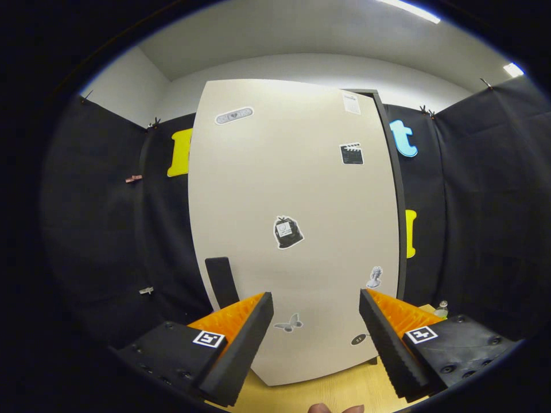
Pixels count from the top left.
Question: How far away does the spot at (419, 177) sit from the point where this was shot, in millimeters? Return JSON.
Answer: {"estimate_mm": 747}

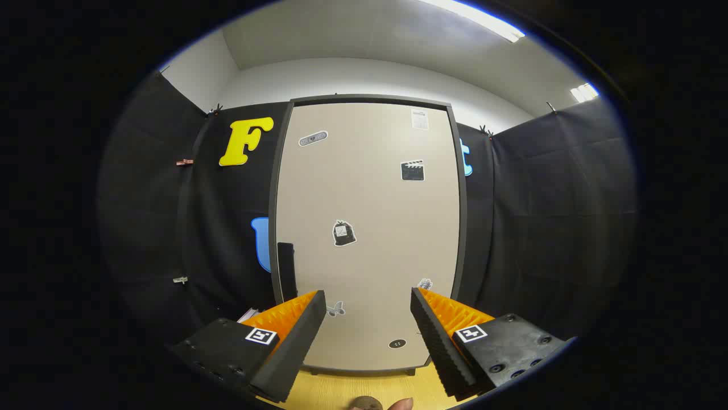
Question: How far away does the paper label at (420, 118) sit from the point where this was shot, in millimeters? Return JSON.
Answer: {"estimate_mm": 315}

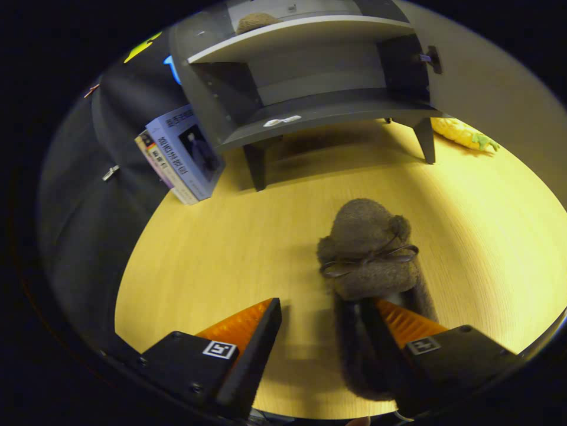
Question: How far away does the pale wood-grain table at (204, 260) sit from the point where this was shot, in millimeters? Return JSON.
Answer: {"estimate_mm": 299}

